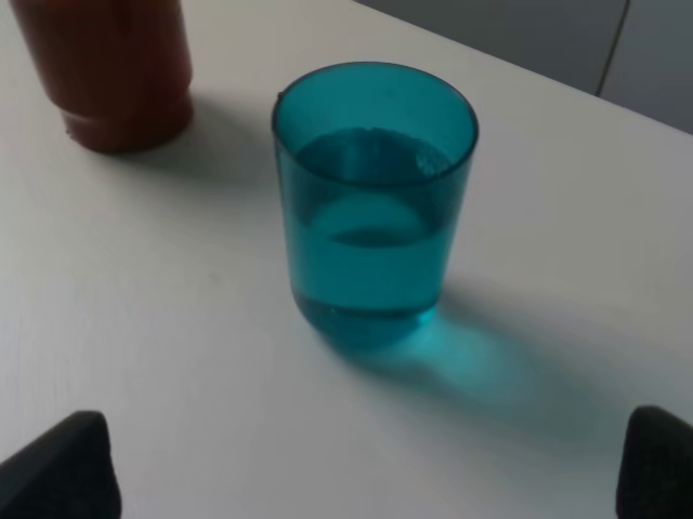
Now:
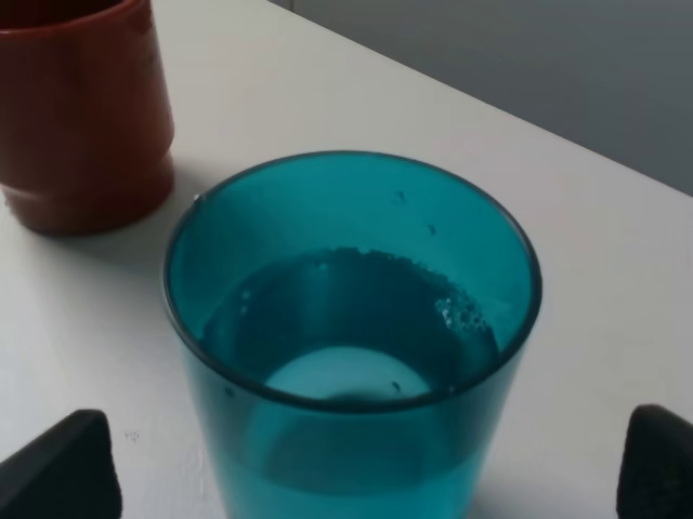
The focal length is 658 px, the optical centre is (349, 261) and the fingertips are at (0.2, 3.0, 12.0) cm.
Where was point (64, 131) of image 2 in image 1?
[122, 68]
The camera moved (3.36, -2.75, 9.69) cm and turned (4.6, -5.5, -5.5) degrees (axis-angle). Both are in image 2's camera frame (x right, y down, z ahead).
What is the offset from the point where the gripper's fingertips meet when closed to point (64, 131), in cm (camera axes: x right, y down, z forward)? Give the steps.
Same point in image 1: (122, 68)
Lens distortion: small
Without the rotation = (122, 68) rotated by (-4.6, 5.5, 5.5) degrees = (210, 112)
Shift in x = 210 − 64 = 146 px
Pixels from centre = 210 − 349 = -139 px
Depth = (focal length × move right − pixels from centre × move ahead) / shift = (658 × 3.36 − (-139) × 9.69) / 146 = (2210.88 − (-1346.91)) / 146 = 3557.79 / 146 = 24.4 cm
Right of the camera ≈ -10.4 cm
Down from the camera ≈ -4.8 cm
Offset = (right, down, depth) − fingertips = (-10.4, -4.8, 24.4) − (0.2, 3.0, 12.0) = (-10.6, -7.8, 12.4) cm
Is that point where the fingertips would close? no
